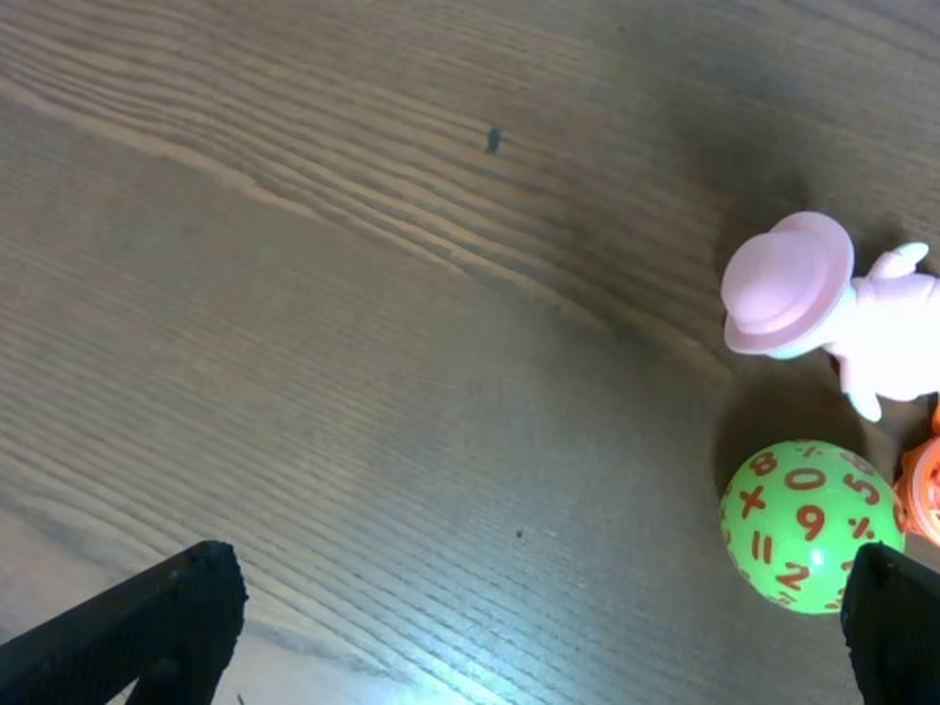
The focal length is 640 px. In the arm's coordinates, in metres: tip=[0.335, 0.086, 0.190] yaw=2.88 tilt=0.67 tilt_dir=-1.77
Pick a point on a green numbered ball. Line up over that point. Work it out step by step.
Green numbered ball: pixel (807, 500)
Going straight down, the gripper lands at: (549, 520)
Error right in the picture ≈ 0.093 m
Error up in the picture ≈ 0.011 m
Picture right, in the arm's axes = (cos(yaw), sin(yaw)) = (cos(2.88), sin(2.88)) = (-0.966, 0.259)
Picture up, in the arm's axes = (-sin(yaw), cos(yaw)) = (-0.259, -0.966)
Move = error right × picture right + error up × picture up = 0.093 × (-0.966, 0.259) + 0.011 × (-0.259, -0.966) = (-0.093, 0.013) m
Target = tip + move = (0.335, 0.086) + (-0.093, 0.013) = (0.242, 0.099) m
Length of the move = √((-0.093)² + 0.013²) = 0.094 m
Lined up already (within 0.02 m)? 0.094 ≥ 0.02, so no
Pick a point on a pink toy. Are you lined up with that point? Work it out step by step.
Pink toy: pixel (899, 326)
Going straight down, the gripper lands at: (549, 520)
Error right in the picture ≈ 0.143 m
Error up in the picture ≈ 0.080 m
Picture right, in the arm's axes = (cos(yaw), sin(yaw)) = (cos(2.88), sin(2.88)) = (-0.966, 0.259)
Picture up, in the arm's axes = (-sin(yaw), cos(yaw)) = (-0.259, -0.966)
Move = error right × picture right + error up × picture up = 0.143 × (-0.966, 0.259) + 0.080 × (-0.259, -0.966) = (-0.159, -0.040) m
Target = tip + move = (0.335, 0.086) + (-0.159, -0.040) = (0.176, 0.046) m
Length of the move = √((-0.159)² + (-0.040)²) = 0.164 m
Lined up (within 0.02 m)? 0.164 ≥ 0.02, so no
